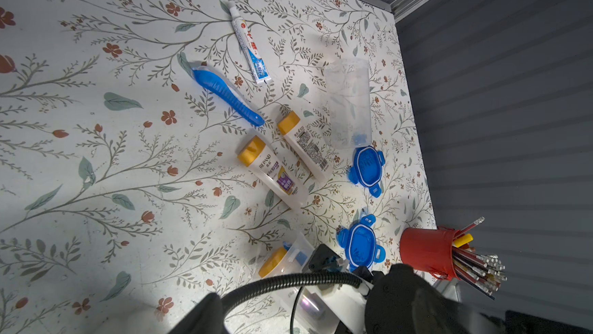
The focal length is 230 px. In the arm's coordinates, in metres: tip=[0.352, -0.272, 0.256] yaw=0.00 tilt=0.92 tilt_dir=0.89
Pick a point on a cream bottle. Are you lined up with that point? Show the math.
Cream bottle: at (257, 156)
Spot straight below the gripper: (191, 250)
Error right in the image ≈ 0.065 m
Error up in the image ≈ 0.113 m
Image right, in the arm's axes = (cos(yaw), sin(yaw)) = (cos(0.00), sin(0.00)) = (1.000, 0.000)
Image up, in the arm's axes = (-sin(yaw), cos(yaw)) = (0.000, 1.000)
Move = error right · image right + error up · image up = 0.065 · (1.000, 0.000) + 0.113 · (0.000, 1.000) = (0.065, 0.113) m
New position = tip + move = (0.352, -0.272) + (0.065, 0.113) = (0.417, -0.159) m
Distance to move = √(0.065² + 0.113²) = 0.130 m
Lined up (within 0.02 m)? 0.130 ≥ 0.02, so no
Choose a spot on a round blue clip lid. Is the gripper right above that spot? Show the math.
Round blue clip lid: at (366, 170)
Spot straight below the gripper: (191, 250)
Error right in the image ≈ 0.324 m
Error up in the image ≈ 0.132 m
Image right, in the arm's axes = (cos(yaw), sin(yaw)) = (cos(0.00), sin(0.00)) = (1.000, 0.000)
Image up, in the arm's axes = (-sin(yaw), cos(yaw)) = (0.000, 1.000)
Move = error right · image right + error up · image up = 0.324 · (1.000, 0.000) + 0.132 · (0.000, 1.000) = (0.324, 0.132) m
New position = tip + move = (0.352, -0.272) + (0.324, 0.132) = (0.676, -0.140) m
Distance to move = √(0.324² + 0.132²) = 0.350 m
Lined up (within 0.02 m)? 0.350 ≥ 0.02, so no
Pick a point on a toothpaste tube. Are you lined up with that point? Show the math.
Toothpaste tube: at (257, 66)
Spot straight below the gripper: (191, 250)
Error right in the image ≈ 0.062 m
Error up in the image ≈ 0.244 m
Image right, in the arm's axes = (cos(yaw), sin(yaw)) = (cos(0.00), sin(0.00)) = (1.000, 0.000)
Image up, in the arm's axes = (-sin(yaw), cos(yaw)) = (0.000, 1.000)
Move = error right · image right + error up · image up = 0.062 · (1.000, 0.000) + 0.244 · (0.000, 1.000) = (0.062, 0.244) m
New position = tip + move = (0.352, -0.272) + (0.062, 0.244) = (0.414, -0.028) m
Distance to move = √(0.062² + 0.244²) = 0.252 m
Lined up (within 0.02 m)? 0.252 ≥ 0.02, so no
